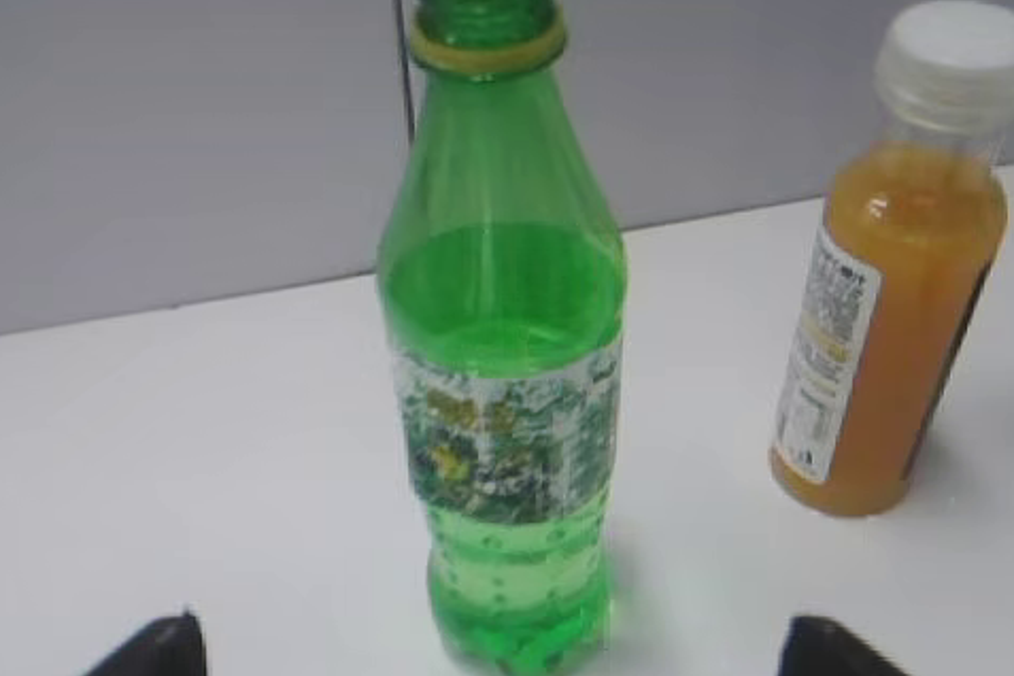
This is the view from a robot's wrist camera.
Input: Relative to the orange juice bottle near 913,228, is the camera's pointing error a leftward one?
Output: Yes
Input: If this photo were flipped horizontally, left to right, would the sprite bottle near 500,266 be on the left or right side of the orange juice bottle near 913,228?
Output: Right
